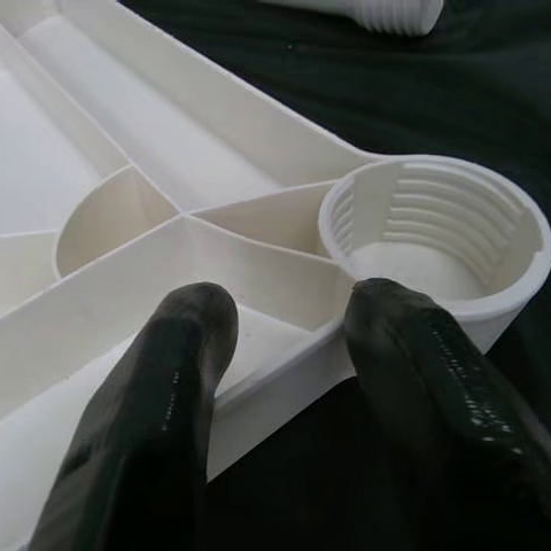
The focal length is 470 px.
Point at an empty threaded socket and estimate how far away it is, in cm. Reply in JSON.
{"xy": [439, 241], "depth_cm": 13.3}
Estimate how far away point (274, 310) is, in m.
0.131
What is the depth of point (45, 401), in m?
0.127
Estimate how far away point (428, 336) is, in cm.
6.8
